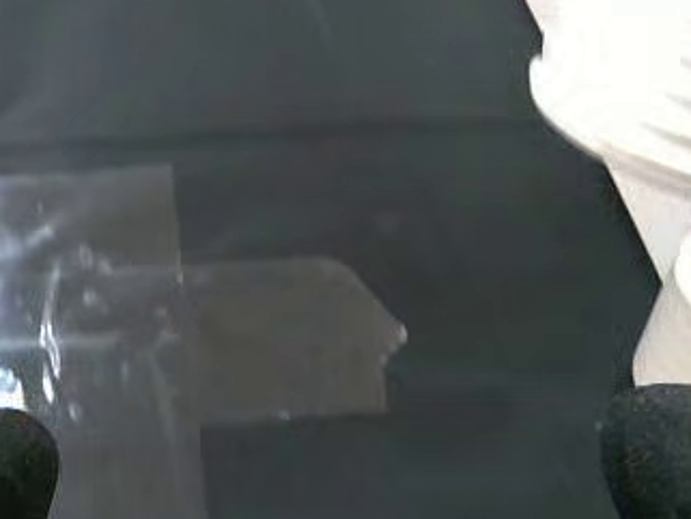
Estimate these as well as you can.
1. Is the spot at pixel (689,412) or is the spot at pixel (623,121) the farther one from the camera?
spot at pixel (623,121)
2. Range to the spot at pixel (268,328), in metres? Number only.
0.249
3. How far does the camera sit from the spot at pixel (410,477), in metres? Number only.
0.214
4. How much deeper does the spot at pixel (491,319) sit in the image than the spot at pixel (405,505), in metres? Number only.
0.051
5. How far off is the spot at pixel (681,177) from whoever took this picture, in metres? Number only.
0.157
